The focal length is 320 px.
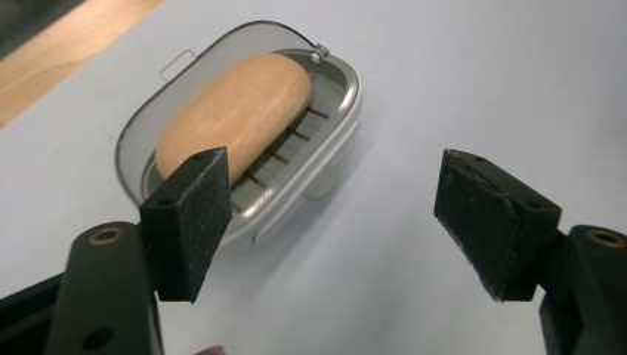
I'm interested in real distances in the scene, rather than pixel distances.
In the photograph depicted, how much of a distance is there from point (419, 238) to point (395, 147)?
0.063 metres

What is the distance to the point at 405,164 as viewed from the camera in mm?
215

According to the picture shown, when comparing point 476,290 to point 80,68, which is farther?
point 80,68

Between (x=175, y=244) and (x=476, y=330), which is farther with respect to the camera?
(x=476, y=330)

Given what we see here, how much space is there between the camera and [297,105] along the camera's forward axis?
17.6 centimetres

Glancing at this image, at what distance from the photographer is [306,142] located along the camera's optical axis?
0.171 metres

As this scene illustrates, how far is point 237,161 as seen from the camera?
16.3 cm

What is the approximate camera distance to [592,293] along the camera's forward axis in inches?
2.19

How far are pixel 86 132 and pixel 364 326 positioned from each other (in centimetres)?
21.3

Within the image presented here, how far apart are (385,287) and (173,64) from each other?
0.207 metres

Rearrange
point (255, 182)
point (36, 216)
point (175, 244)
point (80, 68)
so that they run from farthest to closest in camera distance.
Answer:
point (80, 68) > point (36, 216) > point (255, 182) > point (175, 244)

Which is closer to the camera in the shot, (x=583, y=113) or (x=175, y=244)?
(x=175, y=244)

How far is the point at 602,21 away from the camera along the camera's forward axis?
26.2 centimetres

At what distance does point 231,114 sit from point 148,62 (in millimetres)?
107

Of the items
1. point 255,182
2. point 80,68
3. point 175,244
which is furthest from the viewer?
point 80,68

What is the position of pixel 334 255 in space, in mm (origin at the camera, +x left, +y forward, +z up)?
(-14, 196, -48)

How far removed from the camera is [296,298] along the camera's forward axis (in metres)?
0.187

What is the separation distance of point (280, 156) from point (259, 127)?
1.8 cm

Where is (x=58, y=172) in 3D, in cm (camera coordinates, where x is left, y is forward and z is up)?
(15.8, 19.7, 0.3)

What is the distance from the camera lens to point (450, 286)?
195mm

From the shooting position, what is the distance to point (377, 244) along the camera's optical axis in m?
0.200

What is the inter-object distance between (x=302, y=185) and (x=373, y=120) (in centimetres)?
8.7

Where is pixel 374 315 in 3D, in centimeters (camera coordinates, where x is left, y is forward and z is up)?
(-3.7, 18.8, -8.2)
